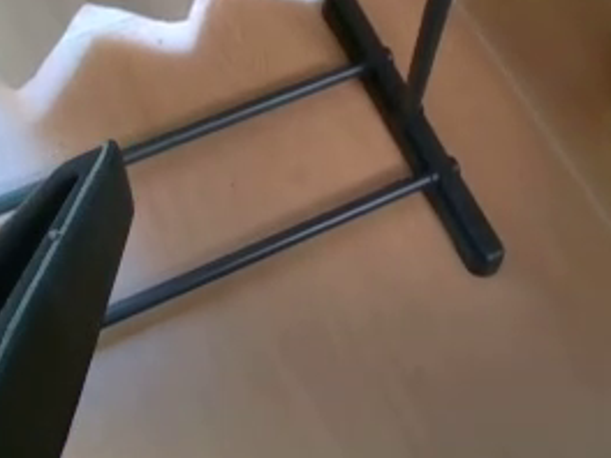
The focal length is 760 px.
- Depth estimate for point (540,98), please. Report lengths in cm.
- ~93.1 cm.
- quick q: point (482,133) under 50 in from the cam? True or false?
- True.
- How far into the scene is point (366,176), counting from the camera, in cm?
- ~88.5 cm.
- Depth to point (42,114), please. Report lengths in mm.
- ~914 mm.
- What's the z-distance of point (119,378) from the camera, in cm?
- ~79.3 cm.
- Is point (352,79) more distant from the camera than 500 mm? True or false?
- True.
